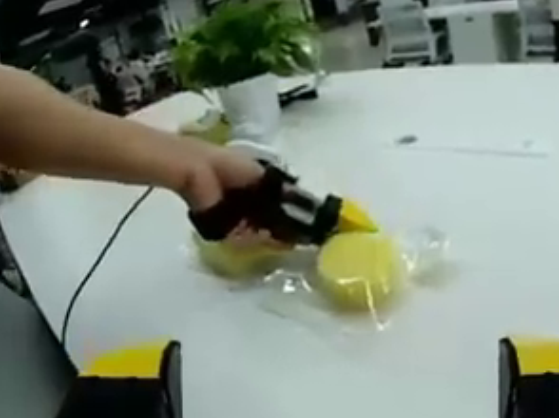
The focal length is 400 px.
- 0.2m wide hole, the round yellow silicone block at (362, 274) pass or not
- Yes
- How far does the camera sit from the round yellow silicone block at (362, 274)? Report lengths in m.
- Close to 0.337m.
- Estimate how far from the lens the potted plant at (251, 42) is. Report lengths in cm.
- The depth is 87.8cm.
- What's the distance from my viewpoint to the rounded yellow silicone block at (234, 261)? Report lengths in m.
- Depth: 0.432m.
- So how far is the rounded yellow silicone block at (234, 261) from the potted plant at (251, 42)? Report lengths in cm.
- Best guess: 60.0cm.
